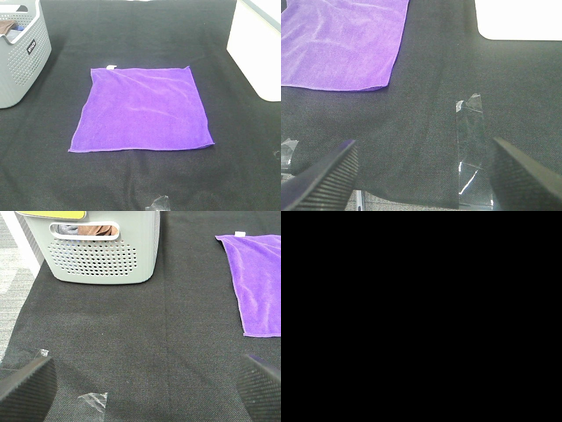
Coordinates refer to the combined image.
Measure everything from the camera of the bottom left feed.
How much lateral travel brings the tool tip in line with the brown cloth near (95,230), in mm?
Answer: left by 84
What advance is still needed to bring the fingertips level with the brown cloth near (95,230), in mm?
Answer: 313
